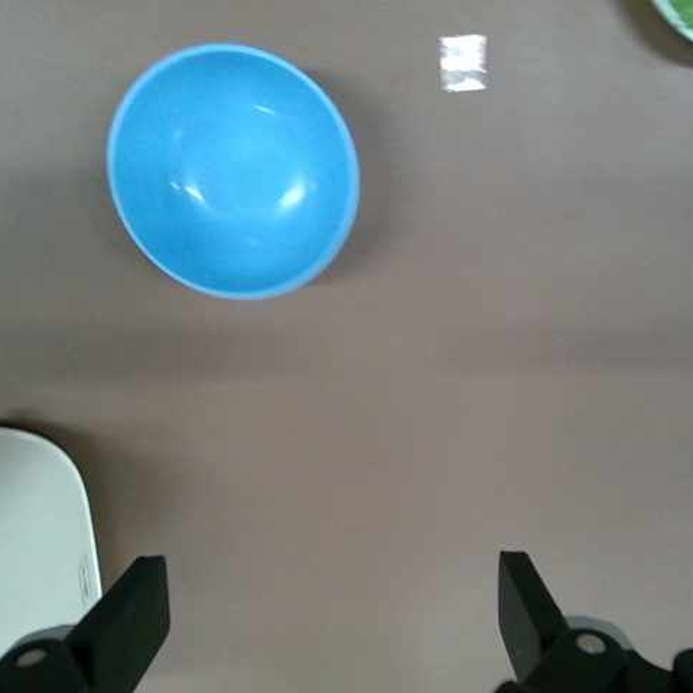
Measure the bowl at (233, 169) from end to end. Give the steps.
Actual size ≈ 13.5 cm
Endpoints: (233, 45), (233, 298)
Apparent size = 298 - 45 = 253 px
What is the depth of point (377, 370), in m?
0.418
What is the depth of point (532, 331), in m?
0.415
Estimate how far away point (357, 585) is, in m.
0.496
